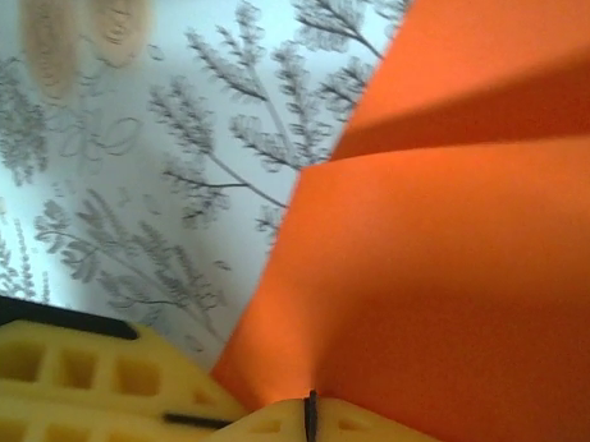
> Which is closest to the camera between the spot at pixel (3, 96) and the spot at pixel (365, 156)?
spot at pixel (365, 156)
> how far away is the spot at pixel (365, 156) from the spot at pixel (126, 141)
(Unit: centimetres) Number only.
8.0
> The spot at pixel (21, 68) — depth, in centimetres? Number only.
17.0
> Between the spot at pixel (243, 213) and the spot at pixel (126, 141), which is further from where the shot was taken?
spot at pixel (126, 141)
> Need the farther of the spot at pixel (60, 369) and the spot at pixel (306, 434) from the camera.
spot at pixel (60, 369)
